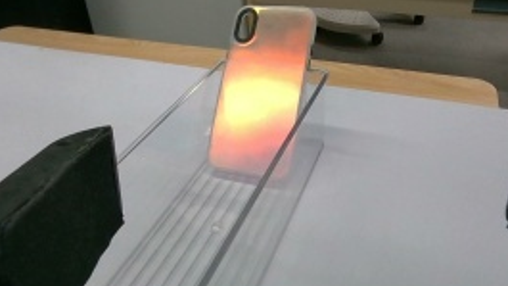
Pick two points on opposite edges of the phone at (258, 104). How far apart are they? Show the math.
Real span ≈ 14.3 cm
Edge pixels: (245, 173), (278, 7)
Span in pixels = √((278 - 245)² + (173 - 7)²) = 169 px
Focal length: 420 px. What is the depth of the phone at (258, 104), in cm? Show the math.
Depth = focal length · real span / span in pixels = 420 · 14.3 / 169 = 35.5 cm
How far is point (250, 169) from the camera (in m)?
0.342
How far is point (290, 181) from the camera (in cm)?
28.6
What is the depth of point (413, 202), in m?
0.314
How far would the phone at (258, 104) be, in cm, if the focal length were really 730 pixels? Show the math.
Depth = focal length · real span / span in pixels = 730 · 14.3 / 169 = 61.8 cm
